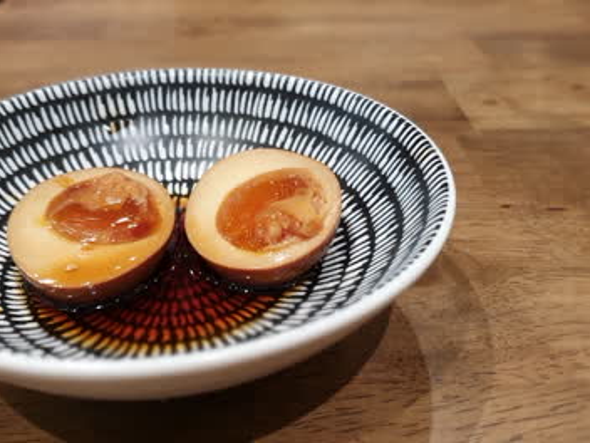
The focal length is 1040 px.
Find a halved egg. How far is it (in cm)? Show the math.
Pixel: (91, 234)
Edge pixels: (14, 257), (173, 208)
Span in the image = √((173 − 14)² + (257 − 208)²) = 166 px
Real span ≈ 4.8 cm
Depth = focal length × real span / span in the image = 1040 × 4.8 / 166 = 30.1 cm
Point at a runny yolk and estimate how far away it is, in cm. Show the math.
Pixel: (104, 210)
Edge pixels: (46, 212), (156, 208)
Span in the image = √((156 − 46)² + (212 − 208)²) = 110 px
Real span ≈ 3.3 cm
Depth = focal length × real span / span in the image = 1040 × 3.3 / 110 = 31.2 cm
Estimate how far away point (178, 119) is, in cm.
35.5
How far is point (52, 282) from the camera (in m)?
0.285
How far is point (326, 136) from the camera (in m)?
0.335
